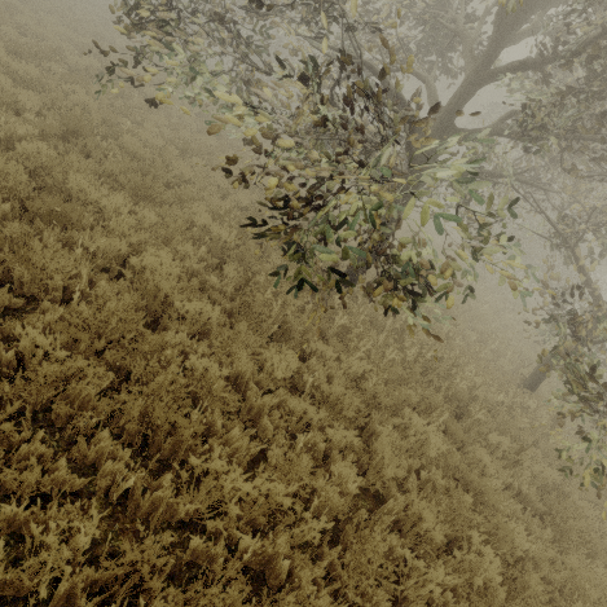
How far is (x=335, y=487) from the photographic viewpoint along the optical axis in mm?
4627

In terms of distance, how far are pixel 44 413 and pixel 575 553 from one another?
7.46 meters

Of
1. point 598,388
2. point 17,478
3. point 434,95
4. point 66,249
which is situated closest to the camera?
point 17,478

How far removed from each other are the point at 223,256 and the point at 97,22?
61.9 feet

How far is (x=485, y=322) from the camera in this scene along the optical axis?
15161 millimetres

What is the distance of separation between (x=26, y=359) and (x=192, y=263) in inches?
126

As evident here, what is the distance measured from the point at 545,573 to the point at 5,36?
1677 cm

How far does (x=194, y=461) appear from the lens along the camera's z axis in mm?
3887

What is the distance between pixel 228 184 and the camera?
11.1m

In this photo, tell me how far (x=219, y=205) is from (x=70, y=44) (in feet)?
34.4

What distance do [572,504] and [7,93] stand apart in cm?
1297

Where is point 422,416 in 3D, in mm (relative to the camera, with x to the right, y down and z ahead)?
(1882, 1744, 6437)

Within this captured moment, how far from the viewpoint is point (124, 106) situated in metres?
11.7

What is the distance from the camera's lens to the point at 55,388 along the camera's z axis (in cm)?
442

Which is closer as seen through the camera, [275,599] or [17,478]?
[17,478]

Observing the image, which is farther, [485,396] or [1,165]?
[485,396]

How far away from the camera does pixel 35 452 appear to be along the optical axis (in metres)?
3.72

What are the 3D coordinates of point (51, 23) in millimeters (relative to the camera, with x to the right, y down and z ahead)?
(-8652, -9700, 14597)

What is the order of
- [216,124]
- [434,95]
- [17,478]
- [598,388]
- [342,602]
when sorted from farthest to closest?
[434,95], [598,388], [216,124], [342,602], [17,478]

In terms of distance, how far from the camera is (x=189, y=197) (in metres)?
8.97

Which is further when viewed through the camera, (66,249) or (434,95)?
(434,95)

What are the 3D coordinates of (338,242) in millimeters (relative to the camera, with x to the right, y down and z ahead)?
(361, -611, 4067)

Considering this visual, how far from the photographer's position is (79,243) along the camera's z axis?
222 inches
